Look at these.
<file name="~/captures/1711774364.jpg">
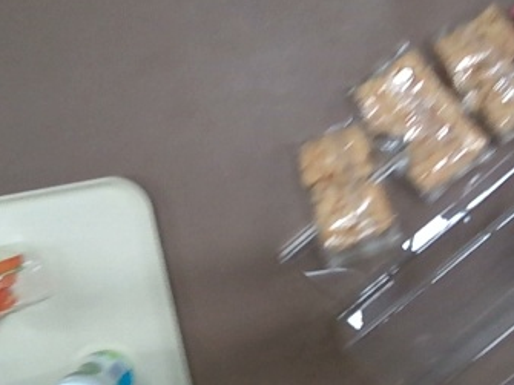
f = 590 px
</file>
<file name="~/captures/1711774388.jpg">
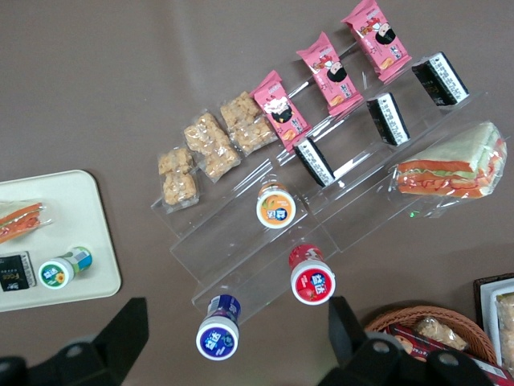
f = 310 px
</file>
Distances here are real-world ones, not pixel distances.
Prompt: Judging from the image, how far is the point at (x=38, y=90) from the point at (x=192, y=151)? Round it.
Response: Approx. 12 inches

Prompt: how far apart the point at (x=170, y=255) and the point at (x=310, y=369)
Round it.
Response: Approx. 15 inches

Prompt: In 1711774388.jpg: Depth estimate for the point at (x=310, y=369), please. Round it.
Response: Approx. 26 inches

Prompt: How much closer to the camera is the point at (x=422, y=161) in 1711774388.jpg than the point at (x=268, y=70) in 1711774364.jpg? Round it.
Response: 5 inches

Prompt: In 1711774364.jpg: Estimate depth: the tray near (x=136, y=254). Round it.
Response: Approx. 21 inches

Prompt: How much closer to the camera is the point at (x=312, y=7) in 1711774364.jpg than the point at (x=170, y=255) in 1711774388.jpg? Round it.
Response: 4 inches

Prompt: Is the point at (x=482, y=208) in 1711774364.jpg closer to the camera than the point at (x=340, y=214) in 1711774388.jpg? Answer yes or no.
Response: Yes

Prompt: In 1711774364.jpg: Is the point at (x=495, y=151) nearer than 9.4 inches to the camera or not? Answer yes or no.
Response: No

